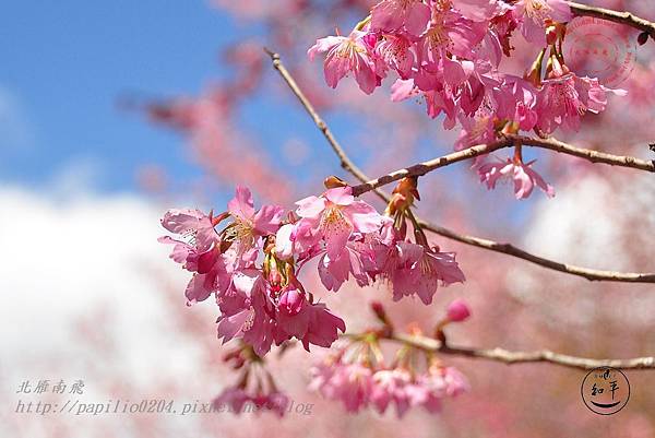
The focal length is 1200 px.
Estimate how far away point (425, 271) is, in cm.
39.4
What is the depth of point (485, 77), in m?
0.378
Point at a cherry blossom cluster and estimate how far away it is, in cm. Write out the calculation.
Location: (286, 248)
Edge pixels: (173, 259), (454, 255)
Apparent span = √((454 - 173)² + (259 - 255)²) = 281 px
Actual span ≈ 8.9 cm
Depth = focal length × actual span / apparent span = 1200 × 8.9 / 281 = 38.0 cm
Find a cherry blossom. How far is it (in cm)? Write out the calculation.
Location: (515, 175)
Edge pixels: (478, 167), (554, 189)
Apparent span = √((554 - 478)² + (189 - 167)²) = 79 px
Actual span ≈ 3.0 cm
Depth = focal length × actual span / apparent span = 1200 × 3.0 / 79 = 45.6 cm
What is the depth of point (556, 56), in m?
0.410
